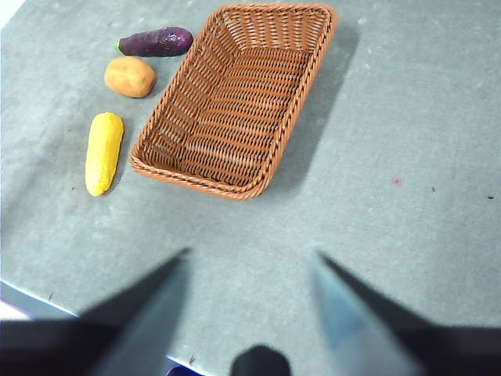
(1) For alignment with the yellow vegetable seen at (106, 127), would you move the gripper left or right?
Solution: Left, that's it.
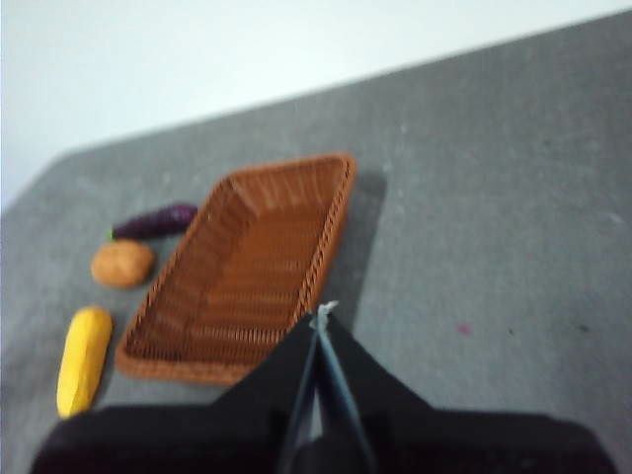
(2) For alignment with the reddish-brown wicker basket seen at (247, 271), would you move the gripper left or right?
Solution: Left, that's it.
